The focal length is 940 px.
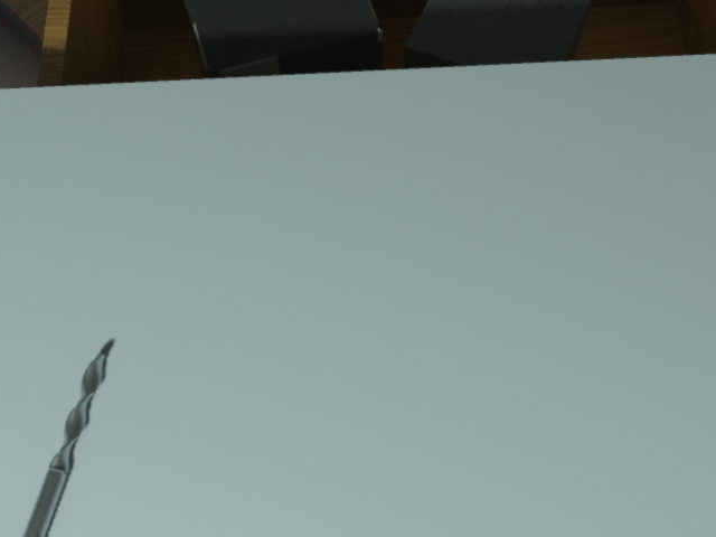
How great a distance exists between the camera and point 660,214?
10.09 inches

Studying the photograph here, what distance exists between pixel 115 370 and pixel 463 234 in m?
0.10

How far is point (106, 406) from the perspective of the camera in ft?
0.77

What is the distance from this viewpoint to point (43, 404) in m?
0.23

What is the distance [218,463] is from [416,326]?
0.199ft

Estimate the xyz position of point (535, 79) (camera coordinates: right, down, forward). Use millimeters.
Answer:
(51, -55, 277)

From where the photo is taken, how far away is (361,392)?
0.23 metres

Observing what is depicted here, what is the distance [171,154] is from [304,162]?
0.125 feet

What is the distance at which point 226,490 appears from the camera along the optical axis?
0.736 feet

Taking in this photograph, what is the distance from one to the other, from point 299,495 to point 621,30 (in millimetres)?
271

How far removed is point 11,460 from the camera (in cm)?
22.8

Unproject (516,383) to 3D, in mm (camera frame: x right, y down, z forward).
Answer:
(39, 28, 236)

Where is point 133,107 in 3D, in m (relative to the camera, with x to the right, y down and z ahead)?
(-0.066, -0.047, 0.274)

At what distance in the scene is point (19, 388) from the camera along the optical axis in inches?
9.30

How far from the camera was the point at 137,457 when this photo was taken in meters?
0.23

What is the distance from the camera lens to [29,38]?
61.8cm
